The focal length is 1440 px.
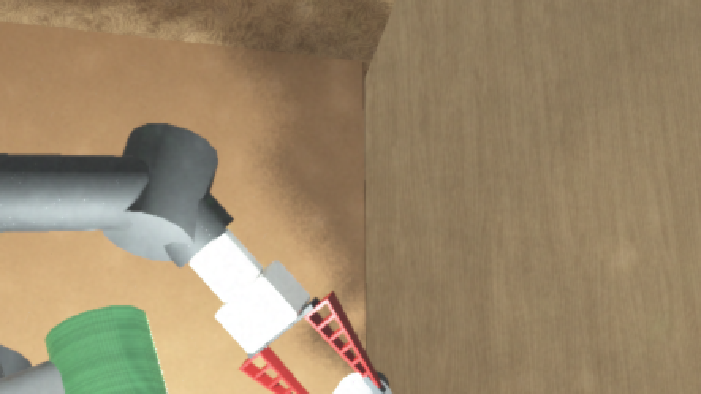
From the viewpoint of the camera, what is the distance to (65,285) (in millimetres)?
1862

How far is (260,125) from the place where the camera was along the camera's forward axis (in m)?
2.041

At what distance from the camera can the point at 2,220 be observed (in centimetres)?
130.6

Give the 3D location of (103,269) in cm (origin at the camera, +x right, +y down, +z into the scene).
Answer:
(-32.6, 9.7, 188.5)

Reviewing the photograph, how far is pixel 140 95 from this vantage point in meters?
2.023

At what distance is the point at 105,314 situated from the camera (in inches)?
42.74

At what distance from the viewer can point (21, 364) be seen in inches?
65.08

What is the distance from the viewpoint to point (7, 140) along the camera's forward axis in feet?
6.381

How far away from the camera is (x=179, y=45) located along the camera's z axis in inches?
81.81

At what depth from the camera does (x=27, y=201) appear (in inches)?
51.64
